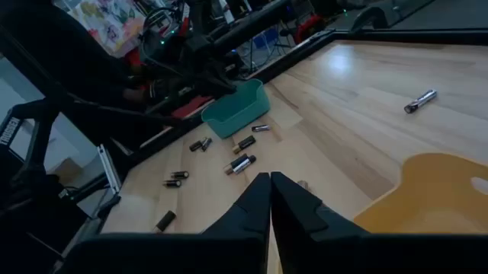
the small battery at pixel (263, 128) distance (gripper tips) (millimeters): 378
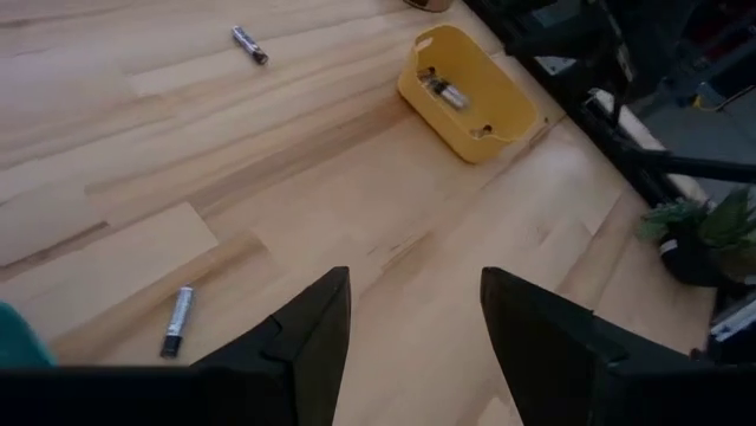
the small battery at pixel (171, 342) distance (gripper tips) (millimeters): 193
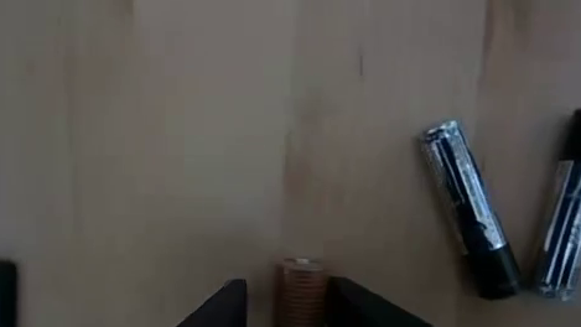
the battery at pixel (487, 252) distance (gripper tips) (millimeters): 49
